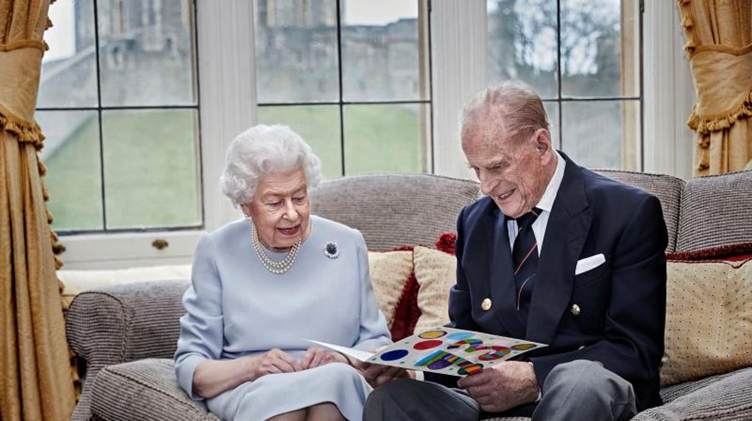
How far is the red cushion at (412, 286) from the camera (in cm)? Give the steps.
Opposite edges: (453, 232), (394, 341)
Actual size ≈ 36.0 cm
Apparent size = √((453 − 394)² + (341 − 232)²) = 124 px
Focal length ≈ 1000 px
Distance = focal length × actual size / apparent size = 1000 × 36.0 / 124 = 290.3 cm
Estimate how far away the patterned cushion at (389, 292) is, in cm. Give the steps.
Opposite edges: (386, 251), (389, 325)
Actual size ≈ 21.4 cm
Apparent size = √((389 − 386)² + (325 − 251)²) = 74 px
Distance = focal length × actual size / apparent size = 1000 × 21.4 / 74 = 289.2 cm
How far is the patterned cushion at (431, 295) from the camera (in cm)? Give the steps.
Opposite edges: (417, 245), (417, 333)
Actual size ≈ 25.0 cm
Apparent size = 333 − 245 = 88 px
Distance = focal length × actual size / apparent size = 1000 × 25.0 / 88 = 284.1 cm
